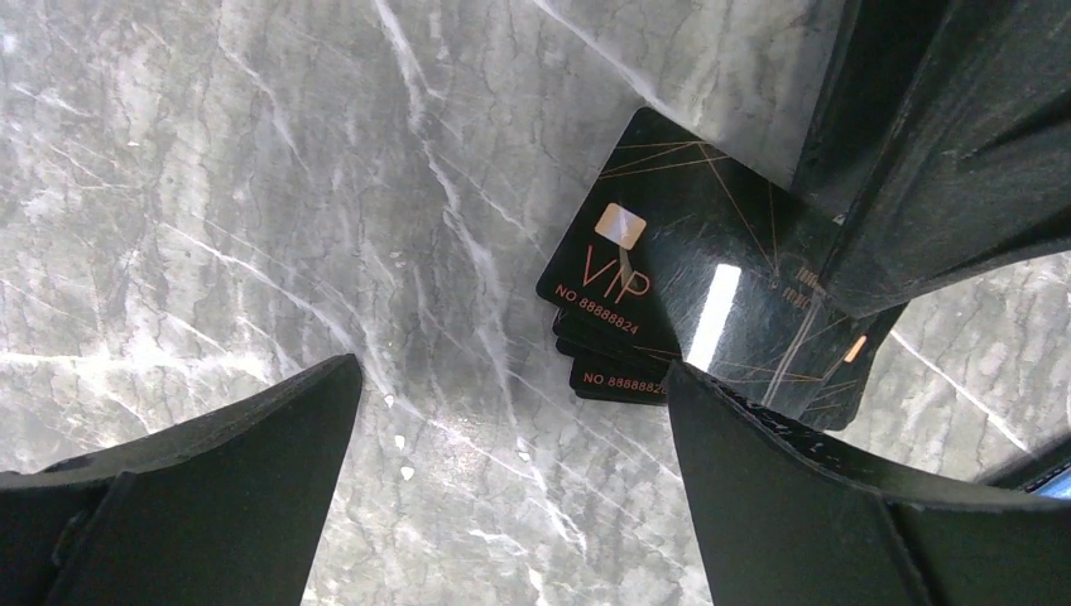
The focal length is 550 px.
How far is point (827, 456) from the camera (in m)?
0.082
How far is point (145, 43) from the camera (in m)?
0.129
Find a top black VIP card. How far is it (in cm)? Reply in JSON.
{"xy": [690, 253], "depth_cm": 14.3}
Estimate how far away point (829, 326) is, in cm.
15.0
